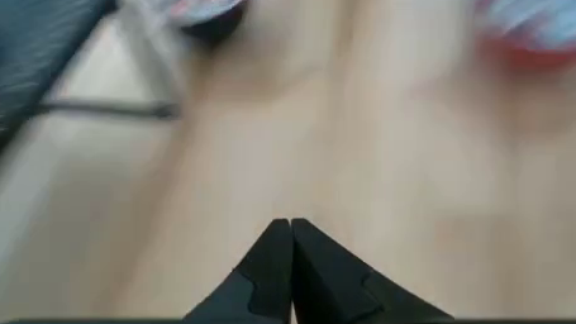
### Find the depth of the spot at 427,181.
(A) 12.4 in (B) 5.5 in (C) 8.2 in (D) 18.8 in
(A) 12.4 in

### The spot at 101,47 — depth?
(A) 6.7 in (B) 29.7 in (C) 18.1 in (D) 11.0 in
(C) 18.1 in

### Range to the spot at 56,82?
(A) 9.0 in (B) 1.9 in (C) 4.1 in
(A) 9.0 in

### How much distance separates the camera from the spot at 100,223?
(A) 43.1 in (B) 23.4 in (C) 12.7 in (D) 79.4 in
(C) 12.7 in

### Estimate the camera's range to the spot at 60,271.
(A) 3.5 in (B) 6.5 in (C) 11.9 in
(C) 11.9 in

